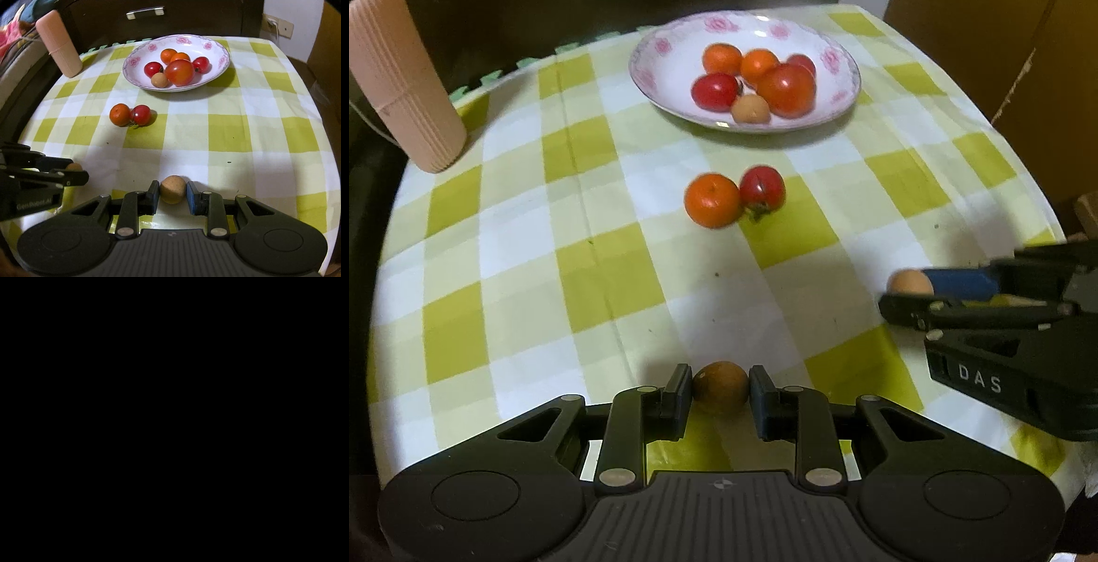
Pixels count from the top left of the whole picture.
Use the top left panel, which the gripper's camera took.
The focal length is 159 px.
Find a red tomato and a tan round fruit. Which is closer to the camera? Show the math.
Red tomato: at (141, 114), depth ≈ 19.9 cm
Tan round fruit: at (172, 189), depth ≈ 13.0 cm
Depths: 13.0 < 19.9
Closer to the camera: tan round fruit
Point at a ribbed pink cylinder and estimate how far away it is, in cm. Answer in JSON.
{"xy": [58, 42], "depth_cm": 21.7}
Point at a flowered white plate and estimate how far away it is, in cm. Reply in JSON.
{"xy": [132, 70], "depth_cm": 24.7}
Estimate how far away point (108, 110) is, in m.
0.237
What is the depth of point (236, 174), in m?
0.166
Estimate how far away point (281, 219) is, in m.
0.056
